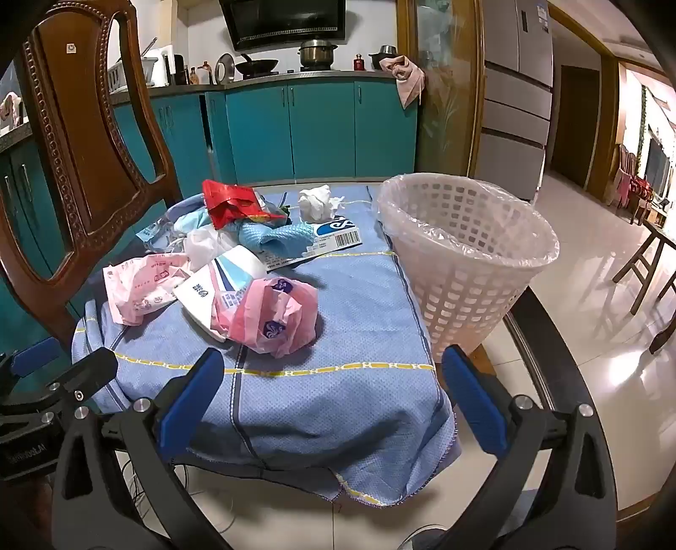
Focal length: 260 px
The camera is separated from pixel x=243, y=403 by 178 mm.
The camera is separated from pixel x=261, y=310 by 176 mm.
The camera is separated from pixel x=356, y=95 by 1362 mm.
The camera is separated from pixel x=260, y=369 by 202 mm.
The camera is separated from pixel x=356, y=368 by 188 mm.
The camera is separated from pixel x=331, y=452 by 181 mm.
Pixel x=434, y=297 is at a depth of 317 mm.
